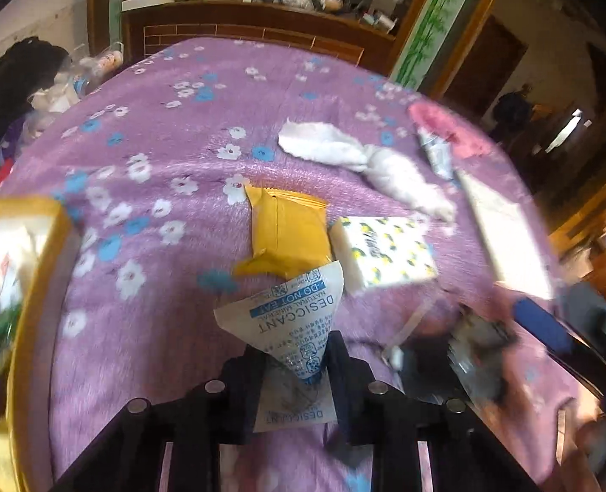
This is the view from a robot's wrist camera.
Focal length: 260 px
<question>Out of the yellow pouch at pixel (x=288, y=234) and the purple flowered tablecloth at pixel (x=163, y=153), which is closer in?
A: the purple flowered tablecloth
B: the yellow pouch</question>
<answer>B</answer>
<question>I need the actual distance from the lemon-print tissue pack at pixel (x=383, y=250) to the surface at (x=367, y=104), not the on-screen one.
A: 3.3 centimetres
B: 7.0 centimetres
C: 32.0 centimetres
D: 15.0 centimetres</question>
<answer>C</answer>
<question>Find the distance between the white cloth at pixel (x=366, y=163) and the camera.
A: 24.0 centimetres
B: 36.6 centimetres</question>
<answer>A</answer>
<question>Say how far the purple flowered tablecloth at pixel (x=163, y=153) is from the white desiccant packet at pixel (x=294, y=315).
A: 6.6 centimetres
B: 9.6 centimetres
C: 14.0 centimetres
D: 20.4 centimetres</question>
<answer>D</answer>
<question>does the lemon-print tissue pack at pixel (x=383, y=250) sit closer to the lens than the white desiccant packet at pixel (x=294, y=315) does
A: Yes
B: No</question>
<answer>B</answer>
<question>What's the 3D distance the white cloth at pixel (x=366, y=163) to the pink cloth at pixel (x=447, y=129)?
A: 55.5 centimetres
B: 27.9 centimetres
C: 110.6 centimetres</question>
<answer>B</answer>
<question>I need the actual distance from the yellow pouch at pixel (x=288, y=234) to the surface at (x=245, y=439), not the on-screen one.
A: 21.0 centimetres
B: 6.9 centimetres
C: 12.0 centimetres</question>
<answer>C</answer>
